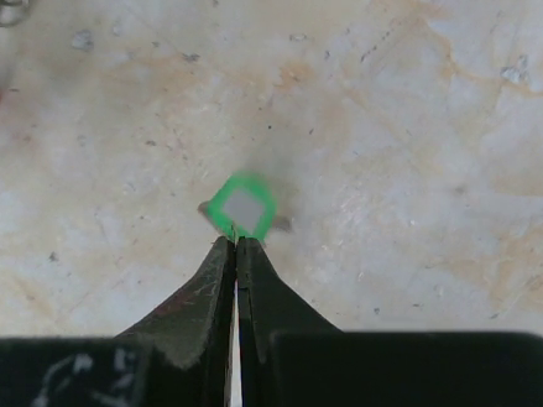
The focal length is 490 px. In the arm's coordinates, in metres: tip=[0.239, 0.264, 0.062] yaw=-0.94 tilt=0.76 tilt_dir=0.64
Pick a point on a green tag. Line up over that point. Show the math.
Green tag: at (243, 209)
Where the gripper would land: (242, 216)
Error right in the picture ~ 0.000 m
Error up in the picture ~ 0.004 m
Picture right, in the arm's axes = (cos(yaw), sin(yaw)) = (cos(-0.94), sin(-0.94)) = (0.590, -0.808)
Picture up, in the arm's axes = (-sin(yaw), cos(yaw)) = (0.808, 0.590)
Move = error right * picture right + error up * picture up = 0.000 * (0.590, -0.808) + 0.004 * (0.808, 0.590) = (0.003, 0.002) m
Goal = tip + move = (0.239, 0.264) + (0.003, 0.002) = (0.242, 0.266) m
Length of the move = sqrt(0.003**2 + 0.002**2) = 0.004 m
Lined up already (within 0.02 m)? 0.004 < 0.02, so yes
